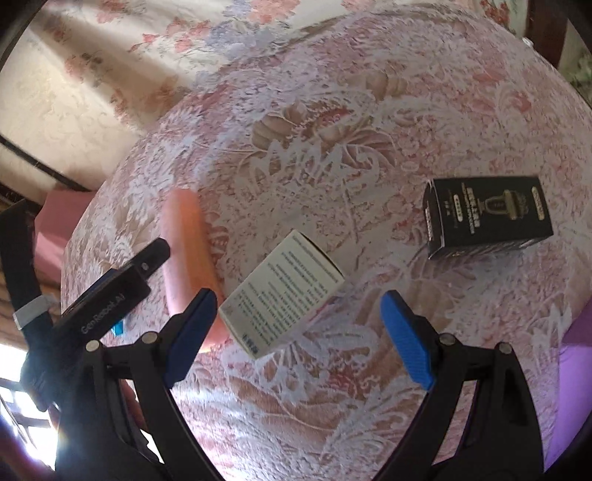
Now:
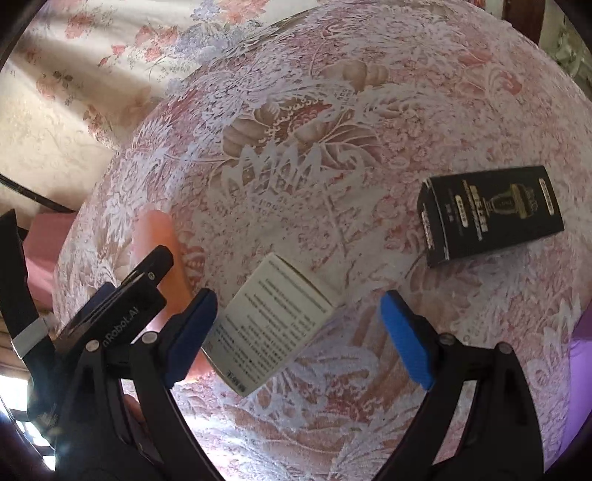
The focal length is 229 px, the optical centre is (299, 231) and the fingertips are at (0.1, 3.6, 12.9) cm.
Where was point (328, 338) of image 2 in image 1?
[335, 315]
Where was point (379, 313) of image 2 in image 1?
[380, 305]
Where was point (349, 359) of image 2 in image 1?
[352, 336]
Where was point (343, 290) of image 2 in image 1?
[352, 272]
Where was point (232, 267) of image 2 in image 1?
[254, 247]
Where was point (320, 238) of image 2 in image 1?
[336, 226]
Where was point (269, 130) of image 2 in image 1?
[296, 128]
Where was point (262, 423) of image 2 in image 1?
[265, 396]
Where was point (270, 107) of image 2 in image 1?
[298, 108]
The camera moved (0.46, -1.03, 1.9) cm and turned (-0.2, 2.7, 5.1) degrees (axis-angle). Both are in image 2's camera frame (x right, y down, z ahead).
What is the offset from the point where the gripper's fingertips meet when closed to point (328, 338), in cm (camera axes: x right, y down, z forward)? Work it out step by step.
Same point in image 1: (335, 315)
Lens distortion: too large to triangulate
Depth by eye ≈ 12.0 cm
Right of the camera ≈ 1.6 cm
Down from the camera ≈ 6.2 cm
From the fingertips = (right, down, depth) - fingertips = (1.6, 6.2, 12.0) - (0.1, 3.6, 12.9) = (1.5, 2.6, -0.9) cm
Would closing now pinch that exact spot? no
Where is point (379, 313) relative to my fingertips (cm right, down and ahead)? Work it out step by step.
Same point in image 1: (380, 305)
Lens distortion: too large to triangulate
Depth by eye ≈ 11.5 cm
Right of the camera ≈ 4.4 cm
Down from the camera ≈ 4.5 cm
From the fingertips = (right, down, depth) - fingertips = (4.4, 4.5, 11.5) - (0.1, 3.6, 12.9) = (4.3, 0.9, -1.4) cm
Would closing now pinch that exact spot? maybe
